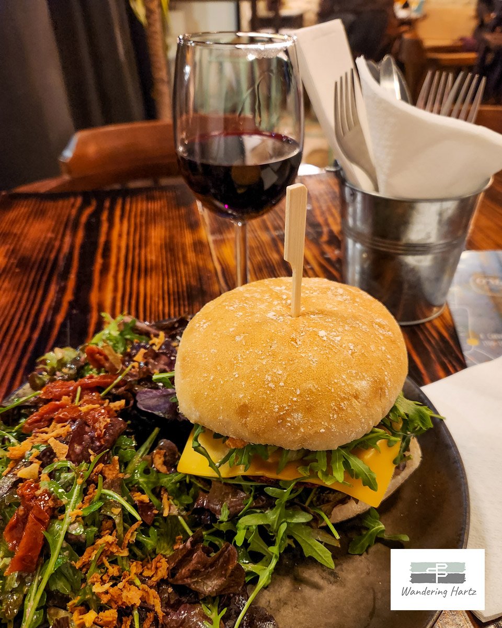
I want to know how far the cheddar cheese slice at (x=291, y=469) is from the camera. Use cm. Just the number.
30.3
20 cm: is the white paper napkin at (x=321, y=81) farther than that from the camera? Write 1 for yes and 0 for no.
1
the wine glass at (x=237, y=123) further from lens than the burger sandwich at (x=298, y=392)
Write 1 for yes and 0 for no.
1
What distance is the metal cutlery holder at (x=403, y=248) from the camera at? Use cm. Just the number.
40.5
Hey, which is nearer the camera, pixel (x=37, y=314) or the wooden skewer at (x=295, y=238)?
wooden skewer at (x=295, y=238)
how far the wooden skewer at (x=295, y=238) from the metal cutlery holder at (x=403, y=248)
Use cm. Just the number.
15.1
